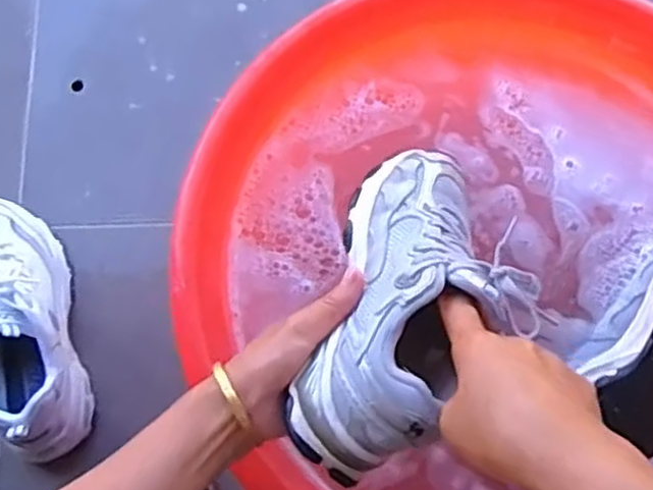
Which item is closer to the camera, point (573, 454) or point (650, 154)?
point (573, 454)

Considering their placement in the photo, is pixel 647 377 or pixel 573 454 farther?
pixel 647 377

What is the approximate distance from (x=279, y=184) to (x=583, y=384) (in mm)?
348

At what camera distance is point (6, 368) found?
2.239ft

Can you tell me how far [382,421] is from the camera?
0.443 metres

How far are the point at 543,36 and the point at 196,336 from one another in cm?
41.3

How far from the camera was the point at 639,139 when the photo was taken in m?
0.699

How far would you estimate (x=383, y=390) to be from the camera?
43.5 centimetres

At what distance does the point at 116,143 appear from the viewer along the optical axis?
2.584ft

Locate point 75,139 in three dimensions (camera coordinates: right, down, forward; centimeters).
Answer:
(-26.2, -11.1, 78.2)

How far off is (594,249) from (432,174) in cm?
18.9

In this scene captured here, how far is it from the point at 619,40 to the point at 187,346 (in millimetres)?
467

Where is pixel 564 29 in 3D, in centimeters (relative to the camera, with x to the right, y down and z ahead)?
(21.6, -19.7, 68.7)

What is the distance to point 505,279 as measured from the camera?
475 mm

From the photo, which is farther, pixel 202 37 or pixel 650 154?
pixel 202 37

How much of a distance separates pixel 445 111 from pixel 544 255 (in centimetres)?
15.9

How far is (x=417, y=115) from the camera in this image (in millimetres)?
692

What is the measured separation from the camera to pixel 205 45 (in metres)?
0.825

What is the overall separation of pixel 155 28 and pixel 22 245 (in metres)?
0.286

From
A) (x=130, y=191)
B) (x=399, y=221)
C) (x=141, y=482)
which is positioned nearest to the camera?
(x=141, y=482)

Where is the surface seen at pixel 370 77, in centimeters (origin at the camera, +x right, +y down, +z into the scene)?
(4.0, -15.6, 70.0)

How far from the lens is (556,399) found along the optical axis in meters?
0.365

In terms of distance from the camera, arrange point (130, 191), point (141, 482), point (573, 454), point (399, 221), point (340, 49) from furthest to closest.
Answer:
point (130, 191)
point (340, 49)
point (399, 221)
point (141, 482)
point (573, 454)
